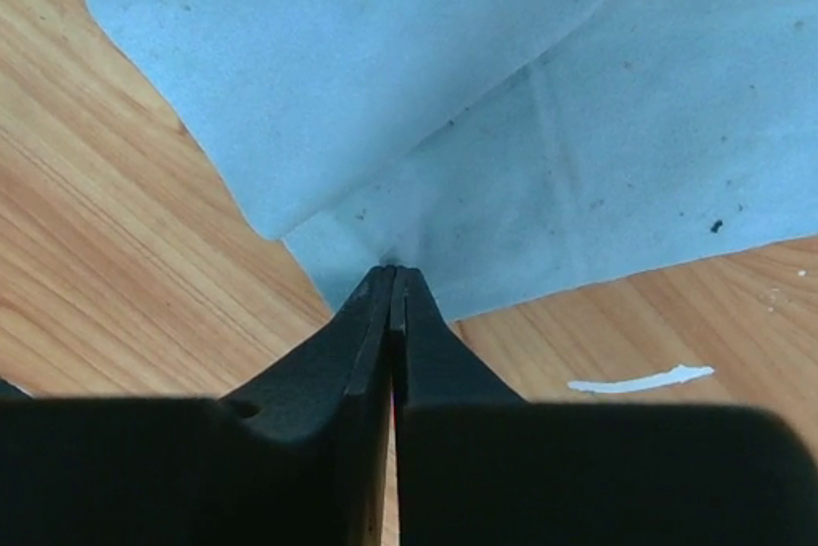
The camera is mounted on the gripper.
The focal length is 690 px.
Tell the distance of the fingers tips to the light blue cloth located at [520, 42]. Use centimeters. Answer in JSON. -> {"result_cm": 5.8}
